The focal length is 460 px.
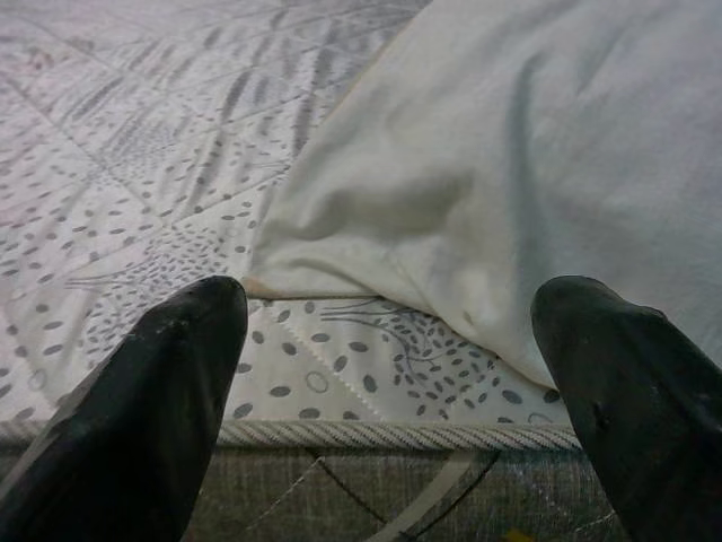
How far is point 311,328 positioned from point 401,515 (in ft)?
0.300

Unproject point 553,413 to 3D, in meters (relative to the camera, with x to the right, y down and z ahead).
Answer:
(0.076, 0.058, 0.186)

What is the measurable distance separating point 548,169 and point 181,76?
43.9 centimetres

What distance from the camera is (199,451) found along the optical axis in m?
0.078

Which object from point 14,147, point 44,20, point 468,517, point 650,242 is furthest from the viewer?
point 44,20

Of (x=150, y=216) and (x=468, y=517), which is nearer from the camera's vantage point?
(x=468, y=517)

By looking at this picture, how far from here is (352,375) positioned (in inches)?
8.09

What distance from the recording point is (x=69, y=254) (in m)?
0.274

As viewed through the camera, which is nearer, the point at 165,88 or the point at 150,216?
the point at 150,216

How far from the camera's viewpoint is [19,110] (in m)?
0.435

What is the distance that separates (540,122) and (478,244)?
0.051 m

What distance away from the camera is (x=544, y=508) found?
0.185 meters

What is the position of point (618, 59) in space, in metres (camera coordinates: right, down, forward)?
(0.089, -0.075, 0.160)

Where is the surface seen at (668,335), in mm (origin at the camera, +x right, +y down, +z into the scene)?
(45, 9, 68)

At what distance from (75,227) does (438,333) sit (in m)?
0.241

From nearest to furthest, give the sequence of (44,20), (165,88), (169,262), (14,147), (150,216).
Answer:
(169,262) → (150,216) → (14,147) → (165,88) → (44,20)

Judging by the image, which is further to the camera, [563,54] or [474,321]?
[474,321]

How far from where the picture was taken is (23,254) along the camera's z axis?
0.276 metres

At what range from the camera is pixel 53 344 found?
225 mm

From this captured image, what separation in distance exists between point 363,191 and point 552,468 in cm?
14.3

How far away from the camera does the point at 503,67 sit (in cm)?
17.8

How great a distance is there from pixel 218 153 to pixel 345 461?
0.863ft

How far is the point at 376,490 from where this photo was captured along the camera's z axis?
0.186 meters
